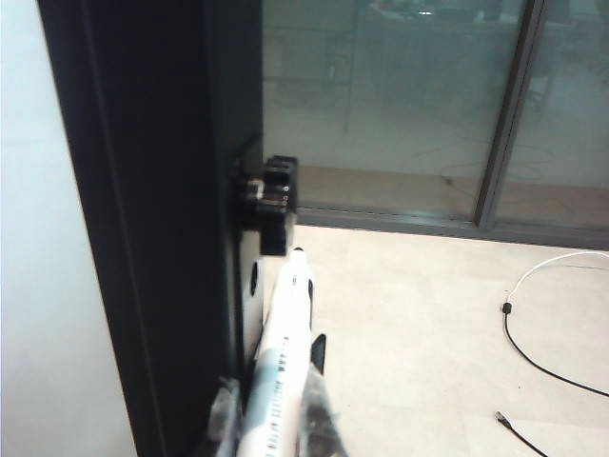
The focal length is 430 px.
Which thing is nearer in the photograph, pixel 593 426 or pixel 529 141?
pixel 593 426

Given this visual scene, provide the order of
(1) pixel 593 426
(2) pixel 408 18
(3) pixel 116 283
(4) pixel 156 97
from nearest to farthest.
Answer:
(4) pixel 156 97 → (3) pixel 116 283 → (1) pixel 593 426 → (2) pixel 408 18

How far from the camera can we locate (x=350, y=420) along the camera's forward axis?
1.089m

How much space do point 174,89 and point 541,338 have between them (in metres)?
1.575

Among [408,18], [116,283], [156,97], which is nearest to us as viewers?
[156,97]

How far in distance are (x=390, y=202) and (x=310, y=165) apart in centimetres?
38.4

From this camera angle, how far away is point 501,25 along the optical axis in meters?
1.501

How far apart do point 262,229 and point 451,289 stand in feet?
5.264

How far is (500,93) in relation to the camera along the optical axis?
1617mm

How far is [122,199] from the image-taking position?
81 mm

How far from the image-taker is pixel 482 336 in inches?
54.41

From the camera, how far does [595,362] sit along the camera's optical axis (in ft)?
4.318

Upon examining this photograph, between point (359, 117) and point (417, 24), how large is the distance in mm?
374

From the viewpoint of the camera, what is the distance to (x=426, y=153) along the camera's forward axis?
174.8 cm

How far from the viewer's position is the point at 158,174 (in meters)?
0.077

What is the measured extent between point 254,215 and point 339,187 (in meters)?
1.762

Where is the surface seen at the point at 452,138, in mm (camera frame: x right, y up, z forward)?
(562, 349, 1711)

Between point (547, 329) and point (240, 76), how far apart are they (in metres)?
1.613

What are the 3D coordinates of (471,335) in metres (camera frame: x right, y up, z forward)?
(0.514, -0.345, 1.383)

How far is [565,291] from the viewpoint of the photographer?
163.5 cm

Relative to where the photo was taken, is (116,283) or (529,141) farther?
(529,141)

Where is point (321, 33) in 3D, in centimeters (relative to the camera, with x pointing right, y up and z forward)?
(3.9, 68.4, 153.7)

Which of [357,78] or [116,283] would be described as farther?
[357,78]
